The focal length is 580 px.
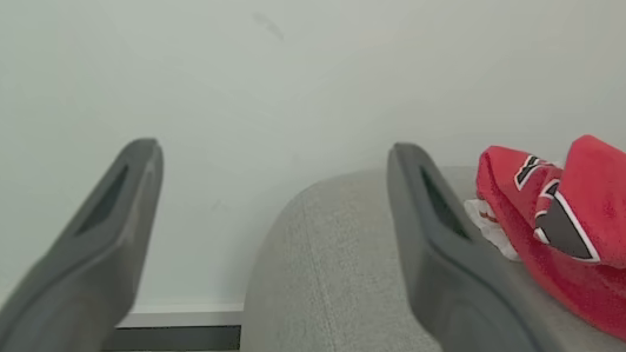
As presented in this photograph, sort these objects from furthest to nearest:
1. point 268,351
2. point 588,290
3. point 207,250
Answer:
point 207,250
point 268,351
point 588,290

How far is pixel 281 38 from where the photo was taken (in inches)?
23.03

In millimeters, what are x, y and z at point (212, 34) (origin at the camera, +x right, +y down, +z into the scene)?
(-105, -146, 573)

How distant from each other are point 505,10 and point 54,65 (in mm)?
477

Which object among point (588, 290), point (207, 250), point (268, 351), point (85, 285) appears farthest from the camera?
point (207, 250)

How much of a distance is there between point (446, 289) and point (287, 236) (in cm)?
40.5

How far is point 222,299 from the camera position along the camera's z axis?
29.14 inches

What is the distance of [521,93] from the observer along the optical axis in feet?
2.160

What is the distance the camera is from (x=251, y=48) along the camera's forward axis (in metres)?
0.586

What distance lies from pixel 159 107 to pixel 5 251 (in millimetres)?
261

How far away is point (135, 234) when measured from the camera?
3.53 inches

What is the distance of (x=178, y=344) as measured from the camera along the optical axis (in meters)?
0.755

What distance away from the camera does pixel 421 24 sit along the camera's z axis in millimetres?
600

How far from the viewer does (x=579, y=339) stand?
32.7cm

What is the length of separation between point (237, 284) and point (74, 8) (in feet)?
1.254

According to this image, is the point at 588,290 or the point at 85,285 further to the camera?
the point at 588,290

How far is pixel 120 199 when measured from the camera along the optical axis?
90 mm

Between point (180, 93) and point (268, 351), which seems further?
point (180, 93)

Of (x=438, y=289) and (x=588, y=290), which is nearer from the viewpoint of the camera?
(x=438, y=289)

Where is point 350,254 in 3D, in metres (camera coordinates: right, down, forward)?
(0.025, 0.055, 0.416)

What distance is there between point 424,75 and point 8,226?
1.648ft

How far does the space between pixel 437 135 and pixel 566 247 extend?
37.9 cm

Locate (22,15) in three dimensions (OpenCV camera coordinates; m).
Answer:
(-0.287, -0.157, 0.534)
